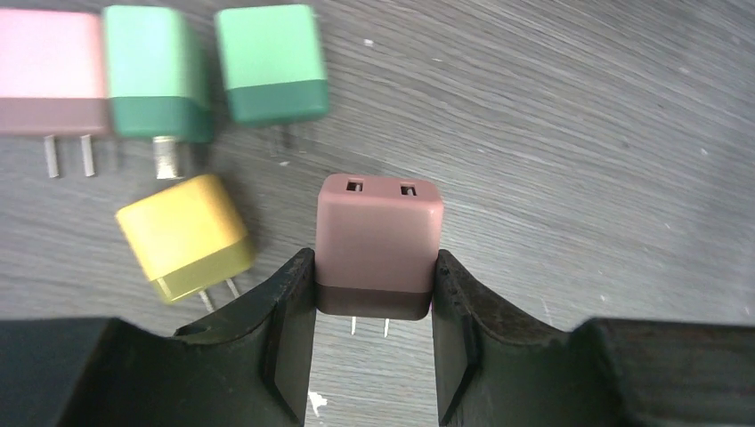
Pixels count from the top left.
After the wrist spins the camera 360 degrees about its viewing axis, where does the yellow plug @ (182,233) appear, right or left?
Left.

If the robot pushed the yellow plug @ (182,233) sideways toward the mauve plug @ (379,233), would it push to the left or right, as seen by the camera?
Right.

